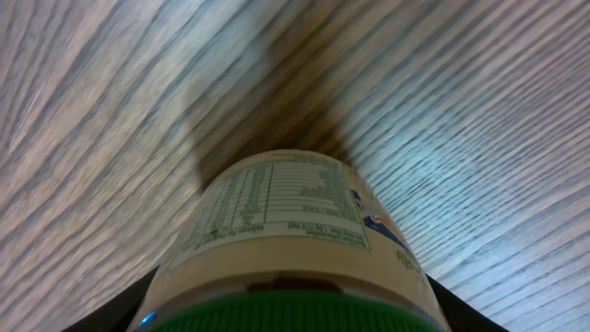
TCP correction for the green-lidded jar at [288, 259]: 0 mm to the left / 30 mm up.
the green-lidded jar at [288, 259] distance from viewpoint: 58 mm.
